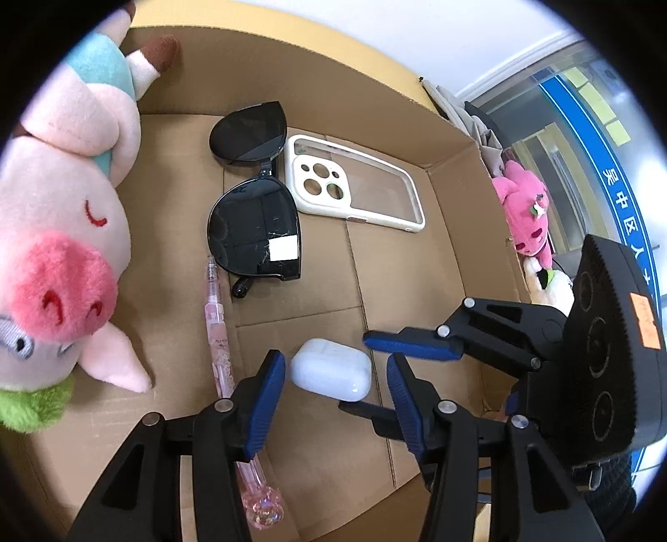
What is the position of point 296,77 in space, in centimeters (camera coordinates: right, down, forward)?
(-2.8, -15.2, 13.8)

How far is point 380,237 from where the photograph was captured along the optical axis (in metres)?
0.22

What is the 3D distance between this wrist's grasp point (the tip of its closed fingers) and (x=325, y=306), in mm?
47

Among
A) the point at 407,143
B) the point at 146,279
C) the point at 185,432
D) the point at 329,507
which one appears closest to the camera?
the point at 185,432

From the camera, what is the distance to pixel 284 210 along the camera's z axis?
13.9 cm

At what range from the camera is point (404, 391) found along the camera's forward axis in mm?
88

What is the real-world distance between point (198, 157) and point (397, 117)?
0.18 m

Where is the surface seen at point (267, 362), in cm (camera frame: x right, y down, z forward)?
(-2.8, 3.1, 10.0)

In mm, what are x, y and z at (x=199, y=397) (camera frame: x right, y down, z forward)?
(-71, 58, 112)

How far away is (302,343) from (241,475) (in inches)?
3.50

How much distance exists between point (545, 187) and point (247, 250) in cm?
71.2

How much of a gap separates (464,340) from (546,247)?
506 mm

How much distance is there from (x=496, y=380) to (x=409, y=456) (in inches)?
5.88

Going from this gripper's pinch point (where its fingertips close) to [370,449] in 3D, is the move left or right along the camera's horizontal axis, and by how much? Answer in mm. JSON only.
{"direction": "right", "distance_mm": 27}

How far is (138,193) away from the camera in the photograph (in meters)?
0.11

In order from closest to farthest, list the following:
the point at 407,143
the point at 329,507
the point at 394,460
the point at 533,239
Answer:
the point at 329,507, the point at 394,460, the point at 407,143, the point at 533,239

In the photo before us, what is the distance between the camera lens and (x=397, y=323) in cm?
20.4

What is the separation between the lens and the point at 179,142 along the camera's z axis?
132mm

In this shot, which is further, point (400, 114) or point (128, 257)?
point (400, 114)

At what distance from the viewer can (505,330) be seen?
0.466 feet

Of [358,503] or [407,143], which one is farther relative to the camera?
[407,143]

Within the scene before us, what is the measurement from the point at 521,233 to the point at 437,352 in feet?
1.38

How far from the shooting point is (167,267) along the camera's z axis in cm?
11.8

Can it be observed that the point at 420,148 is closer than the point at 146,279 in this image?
No

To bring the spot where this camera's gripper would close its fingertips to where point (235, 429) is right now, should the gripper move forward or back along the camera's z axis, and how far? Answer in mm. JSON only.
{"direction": "back", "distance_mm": 64}

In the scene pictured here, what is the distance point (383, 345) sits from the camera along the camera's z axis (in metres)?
0.17

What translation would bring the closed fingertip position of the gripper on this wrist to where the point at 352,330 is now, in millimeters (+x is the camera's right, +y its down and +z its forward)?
(12, -5, 47)
